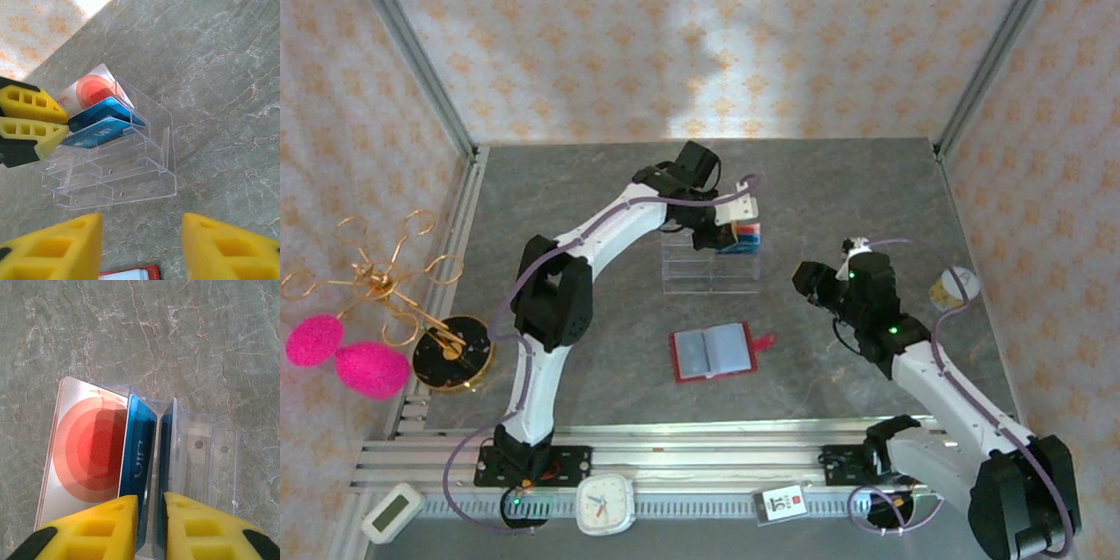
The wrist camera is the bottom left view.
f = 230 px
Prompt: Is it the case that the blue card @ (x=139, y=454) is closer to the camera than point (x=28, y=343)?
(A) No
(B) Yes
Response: (B) Yes

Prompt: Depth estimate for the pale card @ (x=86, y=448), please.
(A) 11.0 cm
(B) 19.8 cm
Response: (A) 11.0 cm

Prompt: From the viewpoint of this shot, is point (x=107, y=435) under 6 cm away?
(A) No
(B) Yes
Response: (A) No

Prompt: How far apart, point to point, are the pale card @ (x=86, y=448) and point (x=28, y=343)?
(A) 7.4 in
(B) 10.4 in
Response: (A) 7.4 in

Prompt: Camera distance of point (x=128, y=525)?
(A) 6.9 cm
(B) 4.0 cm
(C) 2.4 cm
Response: (A) 6.9 cm

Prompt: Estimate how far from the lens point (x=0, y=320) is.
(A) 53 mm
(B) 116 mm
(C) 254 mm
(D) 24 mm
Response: (C) 254 mm

